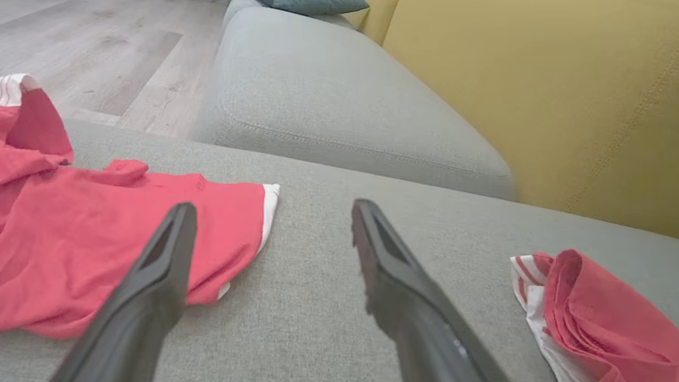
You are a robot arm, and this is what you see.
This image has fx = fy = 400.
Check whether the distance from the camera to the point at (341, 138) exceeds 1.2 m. nope
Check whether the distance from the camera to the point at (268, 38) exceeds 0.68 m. yep
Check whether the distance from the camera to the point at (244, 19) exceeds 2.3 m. nope
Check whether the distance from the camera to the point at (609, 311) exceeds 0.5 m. nope
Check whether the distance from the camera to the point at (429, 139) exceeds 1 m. nope
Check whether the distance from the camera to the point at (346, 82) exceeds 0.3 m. yep
